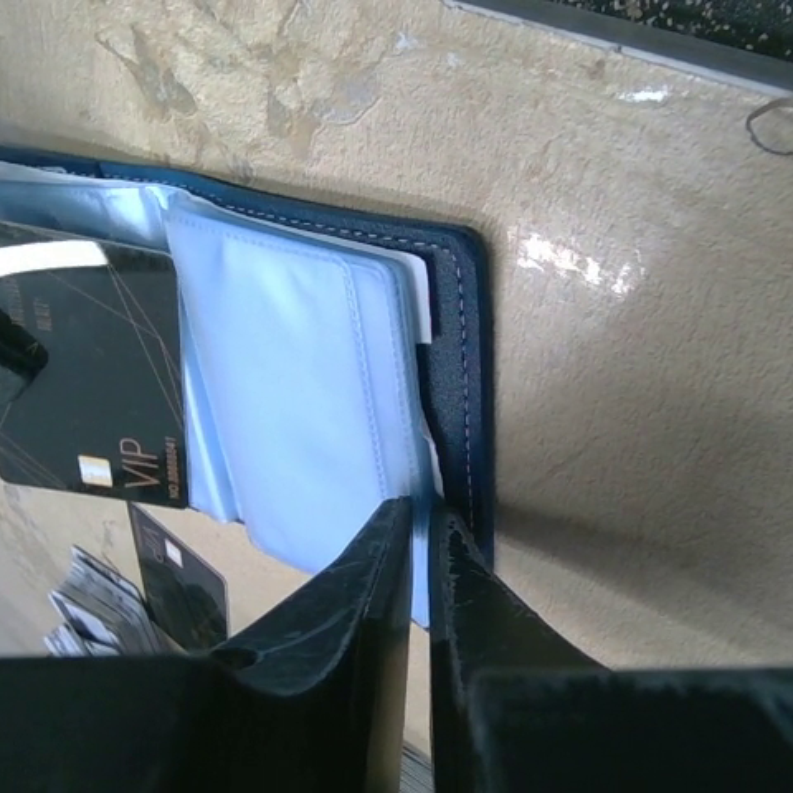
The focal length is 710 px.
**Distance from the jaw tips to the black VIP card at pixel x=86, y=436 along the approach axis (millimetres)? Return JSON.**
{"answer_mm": 38}

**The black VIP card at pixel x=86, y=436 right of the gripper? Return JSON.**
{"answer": false}

